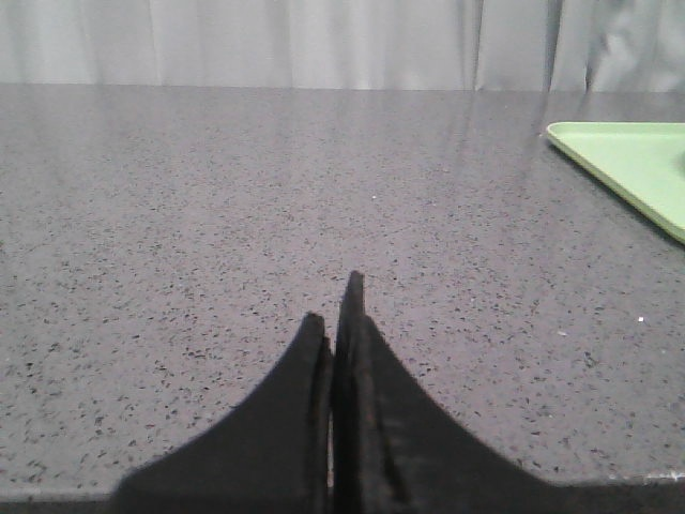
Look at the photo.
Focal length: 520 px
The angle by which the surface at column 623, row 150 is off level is 0°.
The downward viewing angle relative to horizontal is 30°.
